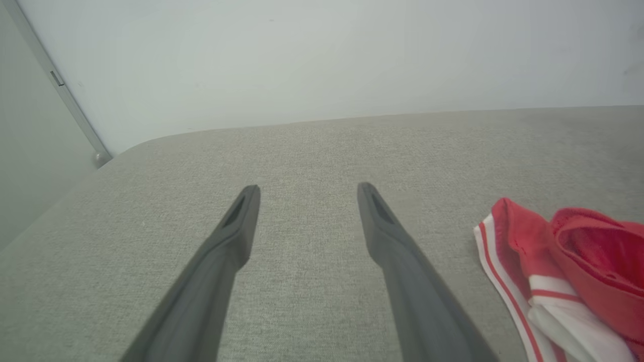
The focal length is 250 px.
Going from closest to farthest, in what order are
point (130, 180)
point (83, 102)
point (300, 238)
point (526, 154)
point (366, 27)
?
point (300, 238)
point (526, 154)
point (130, 180)
point (366, 27)
point (83, 102)

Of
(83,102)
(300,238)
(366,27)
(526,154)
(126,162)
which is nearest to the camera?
(300,238)

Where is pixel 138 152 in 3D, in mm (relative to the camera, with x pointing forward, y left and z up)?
(404, 310, 36)

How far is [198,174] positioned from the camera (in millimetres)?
312

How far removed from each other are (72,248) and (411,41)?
2.081 feet

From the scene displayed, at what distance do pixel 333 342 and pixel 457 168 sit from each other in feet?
0.717

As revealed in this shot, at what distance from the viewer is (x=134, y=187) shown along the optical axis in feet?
1.006

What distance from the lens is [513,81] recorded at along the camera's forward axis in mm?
559

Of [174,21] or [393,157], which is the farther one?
[174,21]

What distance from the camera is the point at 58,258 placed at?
0.728ft

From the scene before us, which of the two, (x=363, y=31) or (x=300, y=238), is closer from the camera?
(x=300, y=238)

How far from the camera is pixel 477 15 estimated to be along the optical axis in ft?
1.595

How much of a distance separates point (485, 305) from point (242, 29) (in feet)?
1.965

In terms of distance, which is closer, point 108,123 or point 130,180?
point 130,180

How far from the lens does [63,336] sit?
6.40 inches

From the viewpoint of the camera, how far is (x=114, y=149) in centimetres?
70.1

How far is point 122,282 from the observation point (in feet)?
0.635

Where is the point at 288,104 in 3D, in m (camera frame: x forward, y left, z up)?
(0.605, 0.083, 0.171)

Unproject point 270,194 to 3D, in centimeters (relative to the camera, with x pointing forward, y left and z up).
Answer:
(26.4, 5.5, -2.2)

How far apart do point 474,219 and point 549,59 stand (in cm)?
57.6

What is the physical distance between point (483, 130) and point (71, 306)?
48.7cm

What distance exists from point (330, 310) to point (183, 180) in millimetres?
242

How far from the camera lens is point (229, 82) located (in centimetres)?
57.9
